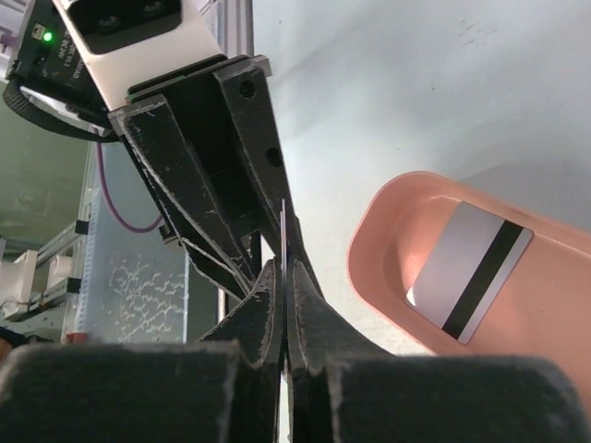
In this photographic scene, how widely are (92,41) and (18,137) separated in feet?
5.335

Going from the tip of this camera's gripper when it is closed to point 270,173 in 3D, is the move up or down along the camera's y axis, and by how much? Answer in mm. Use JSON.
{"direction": "up", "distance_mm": 40}

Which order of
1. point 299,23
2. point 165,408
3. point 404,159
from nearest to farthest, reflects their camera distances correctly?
point 165,408, point 404,159, point 299,23

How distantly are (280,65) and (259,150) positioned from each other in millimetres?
346

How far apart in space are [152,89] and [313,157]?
255 millimetres

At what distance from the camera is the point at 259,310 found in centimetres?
9.4

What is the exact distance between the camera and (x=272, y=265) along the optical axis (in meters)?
0.133

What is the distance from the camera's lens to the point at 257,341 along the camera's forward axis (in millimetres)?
75

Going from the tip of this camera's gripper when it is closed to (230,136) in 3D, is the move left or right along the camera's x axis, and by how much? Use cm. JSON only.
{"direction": "left", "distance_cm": 2.7}

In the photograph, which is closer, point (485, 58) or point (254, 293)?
point (254, 293)

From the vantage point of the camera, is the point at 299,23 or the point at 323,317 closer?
the point at 323,317

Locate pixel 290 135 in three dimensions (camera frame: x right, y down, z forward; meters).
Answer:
(-0.006, -0.096, 0.445)

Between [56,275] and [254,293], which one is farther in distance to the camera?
[56,275]

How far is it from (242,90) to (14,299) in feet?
3.307

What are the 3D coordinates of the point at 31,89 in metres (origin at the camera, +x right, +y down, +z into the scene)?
(-0.140, -0.070, 0.208)

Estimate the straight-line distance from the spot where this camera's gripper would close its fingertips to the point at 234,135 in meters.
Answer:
0.072

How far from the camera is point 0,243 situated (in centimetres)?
191.7

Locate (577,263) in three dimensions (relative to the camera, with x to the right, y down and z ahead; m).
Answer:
(0.165, 0.024, 0.232)

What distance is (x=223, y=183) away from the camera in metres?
0.205

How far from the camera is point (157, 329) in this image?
538 millimetres

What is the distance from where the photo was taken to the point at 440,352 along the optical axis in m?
0.250

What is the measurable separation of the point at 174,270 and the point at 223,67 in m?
0.412

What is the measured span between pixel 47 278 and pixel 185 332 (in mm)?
637

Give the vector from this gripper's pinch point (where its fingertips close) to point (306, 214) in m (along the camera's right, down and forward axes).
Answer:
(0.014, -0.024, 0.251)

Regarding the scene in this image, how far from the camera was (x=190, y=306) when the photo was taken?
0.494m

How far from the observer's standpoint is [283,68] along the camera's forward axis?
1.586ft

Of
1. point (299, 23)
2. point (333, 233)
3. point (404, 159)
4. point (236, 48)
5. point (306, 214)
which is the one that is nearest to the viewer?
point (404, 159)
